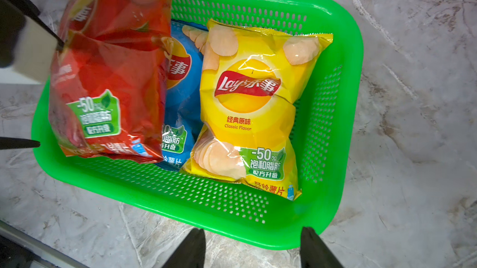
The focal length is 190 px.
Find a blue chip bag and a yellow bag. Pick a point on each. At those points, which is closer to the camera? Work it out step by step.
Blue chip bag: pixel (183, 124), depth ≈ 25.5 cm
Yellow bag: pixel (259, 63), depth ≈ 23.0 cm
Compare the depths: 23.0 < 25.5
Closer to the camera: yellow bag
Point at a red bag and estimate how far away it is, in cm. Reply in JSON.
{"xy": [108, 77], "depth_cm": 18.1}
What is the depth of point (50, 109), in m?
0.193
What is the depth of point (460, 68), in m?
0.282
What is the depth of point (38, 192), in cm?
32.8
